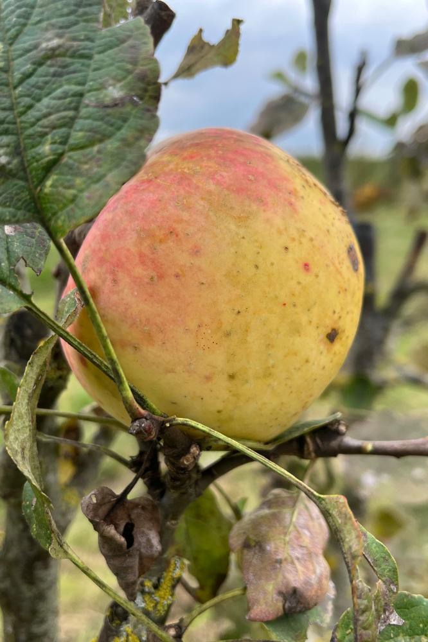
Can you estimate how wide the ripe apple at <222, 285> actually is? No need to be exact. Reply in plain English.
The estimated width of the ripe apple at <222, 285> is 74 millimetres.
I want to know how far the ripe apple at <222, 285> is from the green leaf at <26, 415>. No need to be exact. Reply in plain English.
A string stretched from the ripe apple at <222, 285> to the green leaf at <26, 415> would measure 54 millimetres.
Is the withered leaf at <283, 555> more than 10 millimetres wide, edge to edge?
yes
